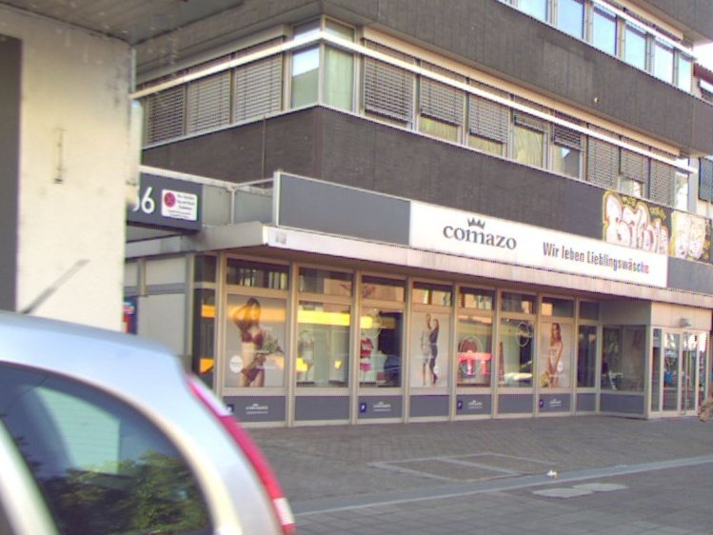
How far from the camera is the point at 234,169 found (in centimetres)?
1726

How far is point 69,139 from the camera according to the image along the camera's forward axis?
6702 mm

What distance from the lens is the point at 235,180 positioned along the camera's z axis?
15.4 metres

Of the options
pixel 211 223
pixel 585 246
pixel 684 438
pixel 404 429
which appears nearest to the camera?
pixel 211 223

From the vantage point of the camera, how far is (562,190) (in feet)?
68.0

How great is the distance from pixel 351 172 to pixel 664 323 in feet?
33.5

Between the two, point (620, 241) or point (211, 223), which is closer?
point (211, 223)

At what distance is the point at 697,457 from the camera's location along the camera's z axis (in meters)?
14.3

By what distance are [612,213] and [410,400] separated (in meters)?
7.40

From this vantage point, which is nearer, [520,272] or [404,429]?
[404,429]

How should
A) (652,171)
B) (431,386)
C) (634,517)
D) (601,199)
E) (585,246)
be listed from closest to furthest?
(634,517)
(431,386)
(585,246)
(601,199)
(652,171)

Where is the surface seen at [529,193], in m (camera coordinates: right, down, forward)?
(3.60, -1.44, 19.92)

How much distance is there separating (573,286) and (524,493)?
10836 mm

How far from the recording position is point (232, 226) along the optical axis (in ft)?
46.9

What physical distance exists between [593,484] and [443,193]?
26.2 feet

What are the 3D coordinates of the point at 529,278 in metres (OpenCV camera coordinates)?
(3.46, 0.23, 18.96)

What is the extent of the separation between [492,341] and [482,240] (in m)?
2.98

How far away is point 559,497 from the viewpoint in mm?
10023

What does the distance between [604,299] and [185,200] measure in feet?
40.4

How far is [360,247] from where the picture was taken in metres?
15.1

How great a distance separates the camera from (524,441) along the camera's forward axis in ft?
50.7

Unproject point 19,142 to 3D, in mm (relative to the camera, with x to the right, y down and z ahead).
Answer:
(-2221, -784, 6351)

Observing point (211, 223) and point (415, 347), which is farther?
point (415, 347)
